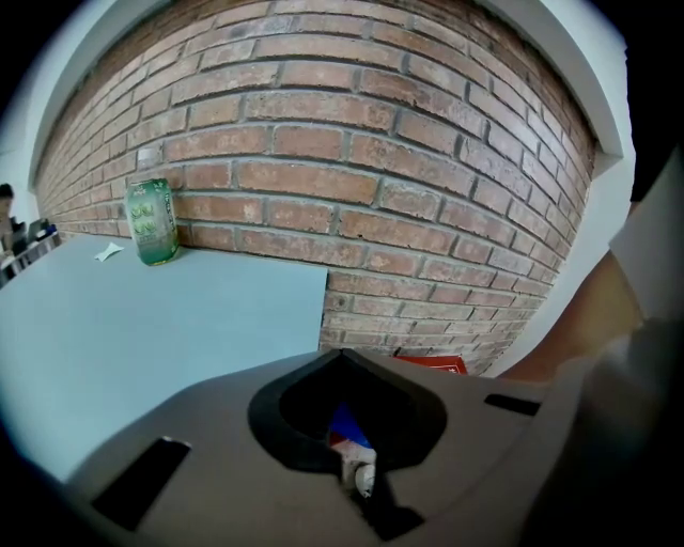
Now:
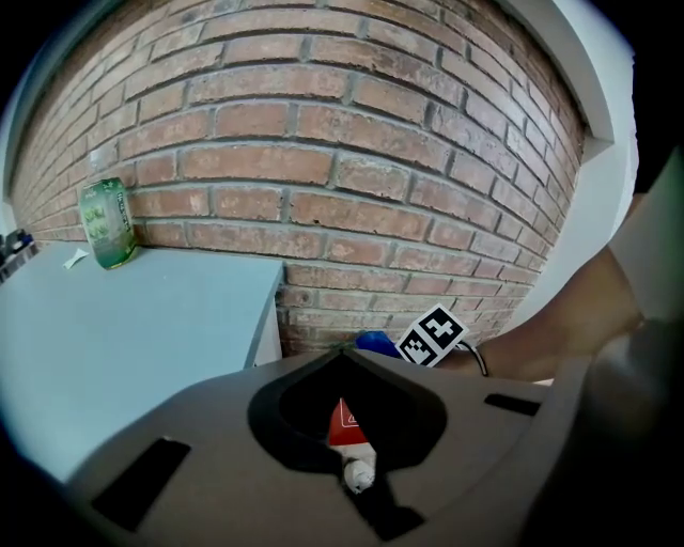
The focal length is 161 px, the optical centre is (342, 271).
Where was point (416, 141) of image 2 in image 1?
[446, 170]
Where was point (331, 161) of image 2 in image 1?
[377, 185]
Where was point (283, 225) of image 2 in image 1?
[331, 238]
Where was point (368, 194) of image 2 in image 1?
[405, 214]
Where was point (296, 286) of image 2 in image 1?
[335, 292]
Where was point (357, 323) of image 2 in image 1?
[384, 327]
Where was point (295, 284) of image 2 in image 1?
[334, 290]
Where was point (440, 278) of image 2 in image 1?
[461, 288]
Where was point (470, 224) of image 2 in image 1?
[489, 241]
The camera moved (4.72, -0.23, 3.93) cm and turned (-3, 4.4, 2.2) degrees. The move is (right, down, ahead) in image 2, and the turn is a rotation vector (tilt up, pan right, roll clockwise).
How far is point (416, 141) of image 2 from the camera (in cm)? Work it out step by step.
Same point in image 1: (446, 170)
Lens distortion: too large to triangulate
Estimated depth: about 18.8 cm
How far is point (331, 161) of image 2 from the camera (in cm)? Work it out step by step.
Same point in image 1: (377, 185)
Lens distortion: too large to triangulate
Estimated depth: about 19.7 cm
